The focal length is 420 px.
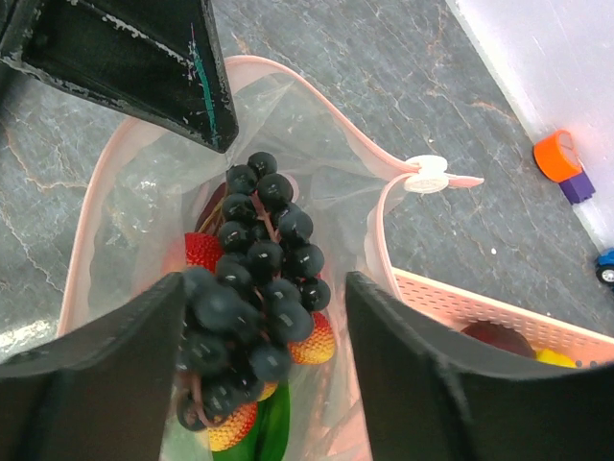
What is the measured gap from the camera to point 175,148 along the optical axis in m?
0.167

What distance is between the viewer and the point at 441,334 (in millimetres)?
91

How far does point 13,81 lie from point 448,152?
0.514m

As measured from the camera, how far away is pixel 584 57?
541mm

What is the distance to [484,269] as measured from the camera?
51.5cm

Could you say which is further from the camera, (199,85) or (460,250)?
(460,250)

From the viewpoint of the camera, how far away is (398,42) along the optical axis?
58.1cm

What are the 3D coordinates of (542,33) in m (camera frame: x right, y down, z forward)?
(0.308, -0.259, 0.572)

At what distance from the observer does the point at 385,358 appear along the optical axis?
10.2cm

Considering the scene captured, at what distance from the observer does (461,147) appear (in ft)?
1.833

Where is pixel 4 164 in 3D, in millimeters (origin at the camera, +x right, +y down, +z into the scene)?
(-302, -66, 386)

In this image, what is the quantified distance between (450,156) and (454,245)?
119 millimetres

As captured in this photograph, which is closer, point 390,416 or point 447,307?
point 390,416

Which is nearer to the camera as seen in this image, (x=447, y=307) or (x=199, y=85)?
(x=199, y=85)

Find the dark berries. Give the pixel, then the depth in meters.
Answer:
(258, 260), 0.165 meters

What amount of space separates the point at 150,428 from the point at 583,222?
635 millimetres

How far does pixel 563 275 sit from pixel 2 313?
629mm

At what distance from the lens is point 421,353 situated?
79mm
